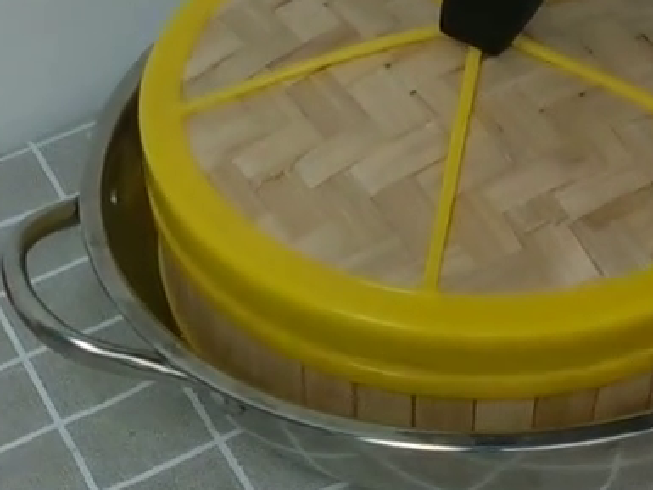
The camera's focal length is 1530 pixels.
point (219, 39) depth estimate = 20.8 inches
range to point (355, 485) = 20.3 inches
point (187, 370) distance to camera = 18.6 inches
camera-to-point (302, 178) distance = 18.7 inches
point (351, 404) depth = 18.7 inches
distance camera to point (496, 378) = 17.8 inches
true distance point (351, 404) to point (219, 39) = 5.4 inches
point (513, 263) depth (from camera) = 17.8 inches
